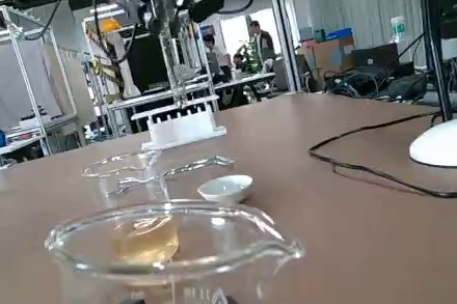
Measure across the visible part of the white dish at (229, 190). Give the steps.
True size ≈ 6.3 cm
Opposite edges: (198, 189), (250, 189)
Apparent size = 250 − 198 = 52 px
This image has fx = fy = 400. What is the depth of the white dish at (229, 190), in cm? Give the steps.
Depth = focal length × true size / apparent size = 400 × 6.3 / 52 = 48.5 cm
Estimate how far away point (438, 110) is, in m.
0.716
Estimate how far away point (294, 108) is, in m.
1.143
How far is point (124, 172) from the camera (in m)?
0.372
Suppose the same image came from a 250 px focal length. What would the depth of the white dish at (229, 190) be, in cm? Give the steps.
Depth = focal length × true size / apparent size = 250 × 6.3 / 52 = 30.3 cm
